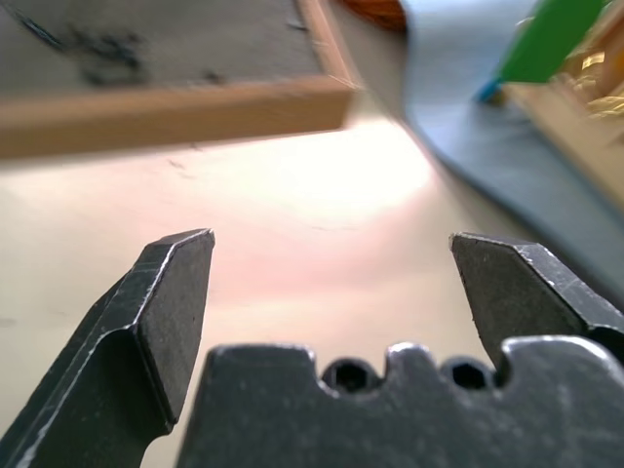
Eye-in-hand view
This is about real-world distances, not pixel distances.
The vector from pixel (536, 279) to pixel (128, 292) has a length of 72 mm.
Pixel (104, 391) and pixel (548, 345) are 65 mm apart.
From the lens, pixel (473, 260) is about 94 mm away.
Pixel (104, 391) has a depth from the camera of 57 mm.
Along the camera's viewing axis, pixel (128, 391) is 61 mm out.
The camera sees pixel (432, 368) at a depth of 55 mm.
